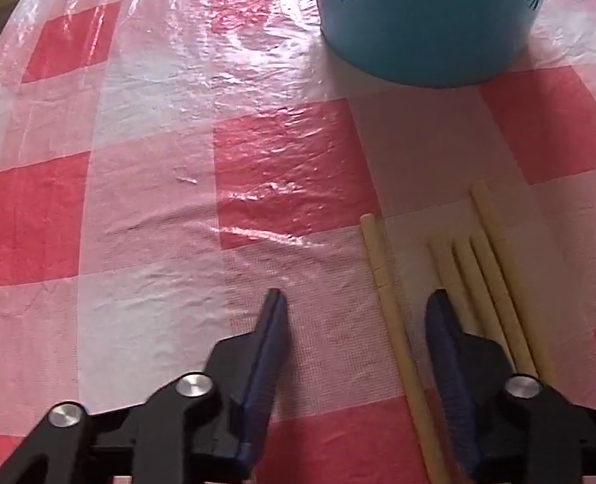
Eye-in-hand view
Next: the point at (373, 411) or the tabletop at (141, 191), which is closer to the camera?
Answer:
It looks like the point at (373, 411) is nearer.
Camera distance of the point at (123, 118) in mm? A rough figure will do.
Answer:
About 175 mm from the camera.
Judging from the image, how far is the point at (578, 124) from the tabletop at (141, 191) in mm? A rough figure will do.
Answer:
I'd say 176 mm.
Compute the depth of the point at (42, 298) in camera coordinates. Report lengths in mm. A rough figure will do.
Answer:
Its depth is about 142 mm.
